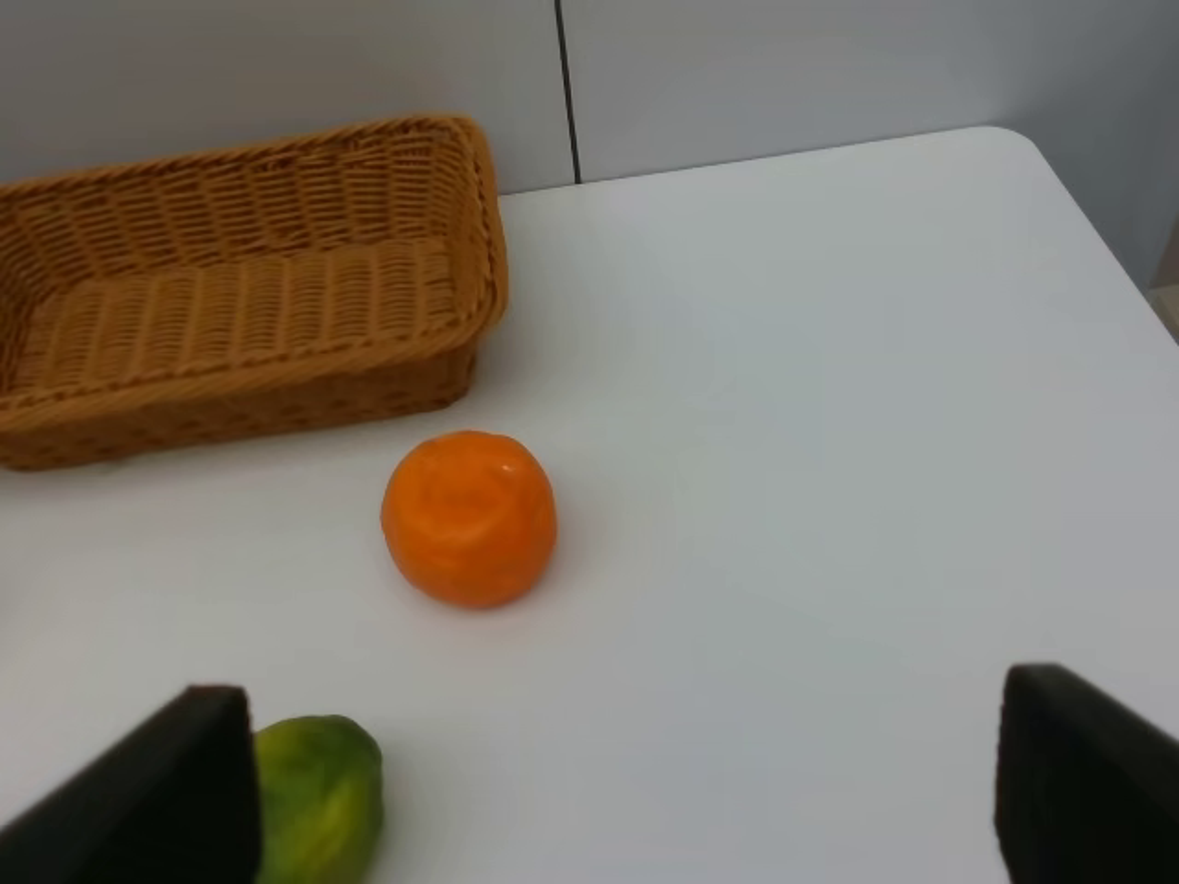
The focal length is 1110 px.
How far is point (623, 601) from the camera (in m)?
0.47
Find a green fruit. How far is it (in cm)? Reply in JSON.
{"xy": [317, 796], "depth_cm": 36.3}
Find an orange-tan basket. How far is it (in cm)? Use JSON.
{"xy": [240, 396], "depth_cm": 51.0}
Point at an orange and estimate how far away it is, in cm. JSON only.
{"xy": [468, 518], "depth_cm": 44.3}
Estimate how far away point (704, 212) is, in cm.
65.6
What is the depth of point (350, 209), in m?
0.64
